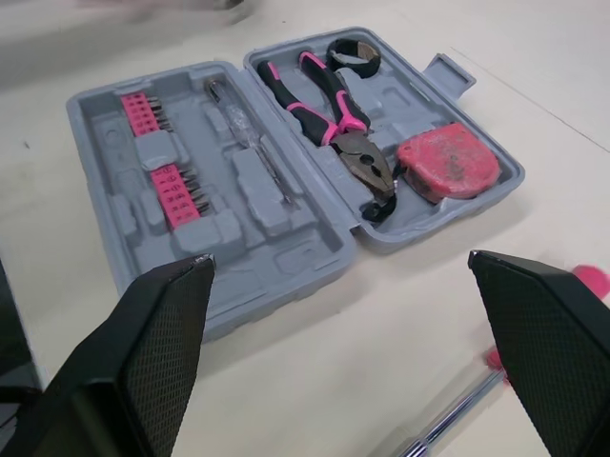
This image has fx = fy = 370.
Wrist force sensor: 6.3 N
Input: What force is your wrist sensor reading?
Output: My wrist force sensor reads 6.3 N.
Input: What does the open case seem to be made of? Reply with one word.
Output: Plastic
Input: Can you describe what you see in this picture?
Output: An open grey toolbox holding pliers, bits and other tools sits on a pale surface, with another pink-handled tool partly hidden behind one of my gripper's dark fingers.
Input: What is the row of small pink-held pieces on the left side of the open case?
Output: It looks like a set of screwdriver bits in pink holders.
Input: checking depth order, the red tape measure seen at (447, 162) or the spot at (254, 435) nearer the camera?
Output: The spot at (254, 435)
